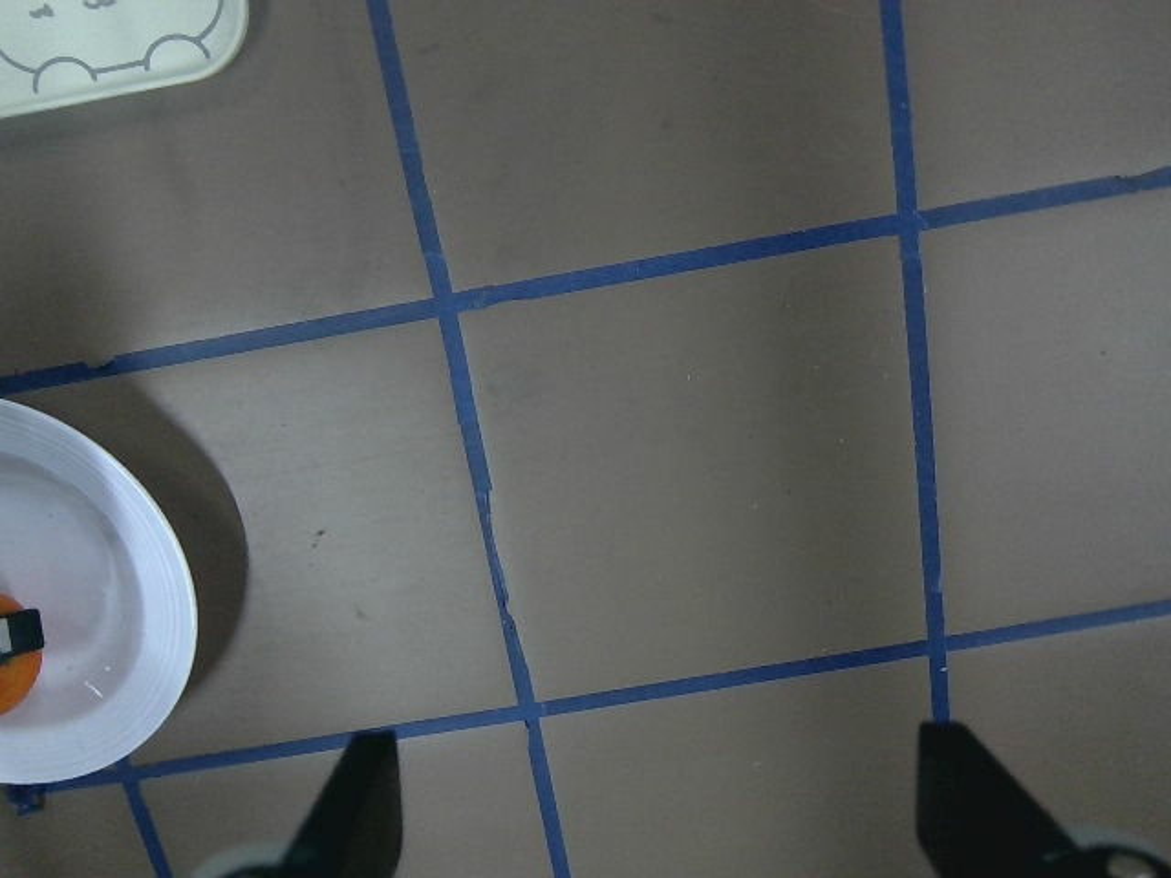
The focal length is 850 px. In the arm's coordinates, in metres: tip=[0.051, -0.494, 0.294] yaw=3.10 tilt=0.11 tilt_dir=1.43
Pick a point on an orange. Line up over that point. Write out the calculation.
Orange: at (19, 672)
Spot straight below the gripper: (619, 436)
Offset right in the image ~ -0.314 m
Offset up in the image ~ -0.112 m
Image right, in the arm's axes = (cos(yaw), sin(yaw)) = (cos(3.10), sin(3.10)) = (-0.999, 0.042)
Image up, in the arm's axes = (-sin(yaw), cos(yaw)) = (-0.042, -0.999)
Move = offset right * image right + offset up * image up = -0.314 * (-0.999, 0.042) + (-0.112) * (-0.042, -0.999) = (0.318, 0.099) m
Target = tip + move = (0.051, -0.494) + (0.318, 0.099) = (0.369, -0.395) m
Distance to move = sqrt(0.318**2 + 0.099**2) = 0.333 m
Already lined up (within 0.02 m)? 0.333 >= 0.02, so no
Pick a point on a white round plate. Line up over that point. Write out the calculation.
White round plate: at (92, 556)
Spot straight below the gripper: (619, 436)
Offset right in the image ~ -0.289 m
Offset up in the image ~ -0.062 m
Image right, in the arm's axes = (cos(yaw), sin(yaw)) = (cos(3.10), sin(3.10)) = (-0.999, 0.042)
Image up, in the arm's axes = (-sin(yaw), cos(yaw)) = (-0.042, -0.999)
Move = offset right * image right + offset up * image up = -0.289 * (-0.999, 0.042) + (-0.062) * (-0.042, -0.999) = (0.291, 0.050) m
Target = tip + move = (0.051, -0.494) + (0.291, 0.050) = (0.342, -0.444) m
Distance to move = sqrt(0.291**2 + 0.050**2) = 0.295 m
Already lined up (within 0.02 m)? 0.295 >= 0.02, so no
